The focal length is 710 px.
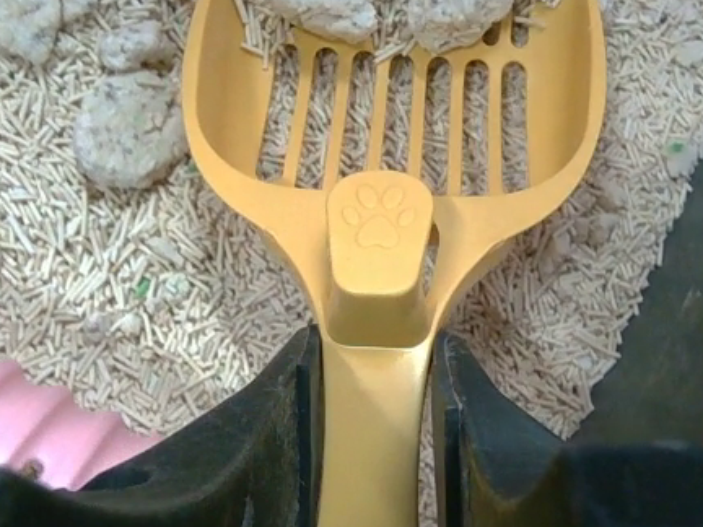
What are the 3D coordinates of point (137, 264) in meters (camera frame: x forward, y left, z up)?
(0.193, 0.056, 0.000)

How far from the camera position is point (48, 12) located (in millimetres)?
184

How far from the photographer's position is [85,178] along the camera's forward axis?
19.2cm

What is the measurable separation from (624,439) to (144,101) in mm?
153

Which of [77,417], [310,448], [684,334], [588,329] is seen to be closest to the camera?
[310,448]

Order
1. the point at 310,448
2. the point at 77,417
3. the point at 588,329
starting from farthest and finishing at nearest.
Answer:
the point at 588,329 → the point at 77,417 → the point at 310,448

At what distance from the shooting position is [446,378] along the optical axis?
113 mm

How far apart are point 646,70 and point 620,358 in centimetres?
9.0

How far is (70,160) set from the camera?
7.55 inches

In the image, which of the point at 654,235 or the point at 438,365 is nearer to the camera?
the point at 438,365

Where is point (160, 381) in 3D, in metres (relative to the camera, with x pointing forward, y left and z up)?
(0.191, 0.050, -0.031)

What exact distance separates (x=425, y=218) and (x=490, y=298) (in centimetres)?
7.8

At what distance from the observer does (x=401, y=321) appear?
12.8cm

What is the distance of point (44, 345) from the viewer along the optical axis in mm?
188

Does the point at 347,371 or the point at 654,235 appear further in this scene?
the point at 654,235

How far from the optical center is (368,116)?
19.6 centimetres

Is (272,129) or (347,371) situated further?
(272,129)

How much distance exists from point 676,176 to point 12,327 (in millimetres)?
190

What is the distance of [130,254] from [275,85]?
60mm

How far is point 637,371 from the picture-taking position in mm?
189

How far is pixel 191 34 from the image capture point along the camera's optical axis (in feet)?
0.583

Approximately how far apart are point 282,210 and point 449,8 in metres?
0.079

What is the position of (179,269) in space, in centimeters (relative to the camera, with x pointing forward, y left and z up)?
(19.3, 4.5, -0.2)
